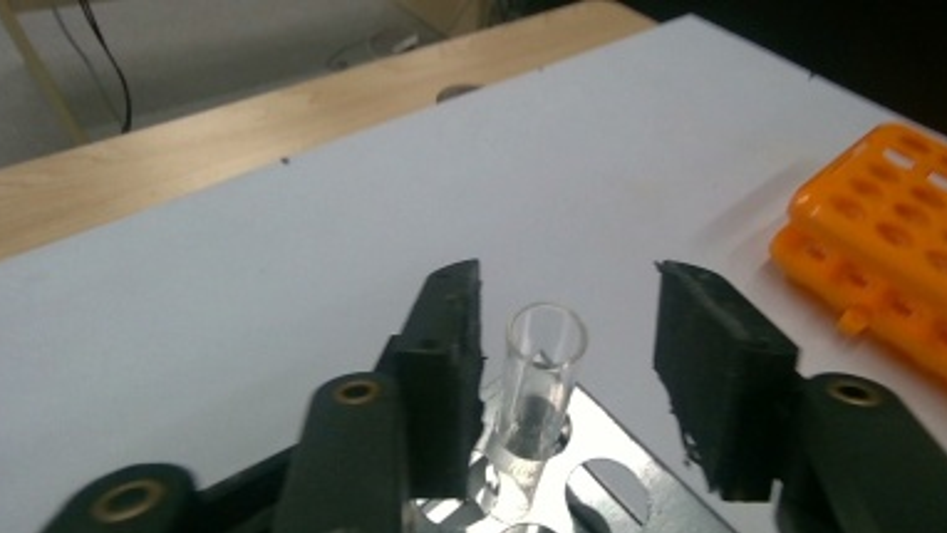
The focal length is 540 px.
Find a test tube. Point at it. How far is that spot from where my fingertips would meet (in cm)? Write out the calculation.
Where the fingertips would meet: pixel (563, 307), depth ~ 11.2 cm
Test tube: pixel (546, 338), depth ~ 8.8 cm
Forward = object depth - fingertip depth = 8.8 - 11.2 = -2.4 cm
Right of the fingertips ~ -0.5 cm
Down from the fingertips ~ 0.5 cm
Total distance = sqrt(forward**2 + right**2 + down**2) = sqrt((-2.4)**2 + (-0.5)**2 + 0.5**2) = 2.5 cm
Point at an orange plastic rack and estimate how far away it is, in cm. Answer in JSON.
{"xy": [908, 241], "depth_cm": 23.4}
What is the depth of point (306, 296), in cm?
23.8
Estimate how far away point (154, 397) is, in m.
0.200
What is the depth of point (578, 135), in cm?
34.6
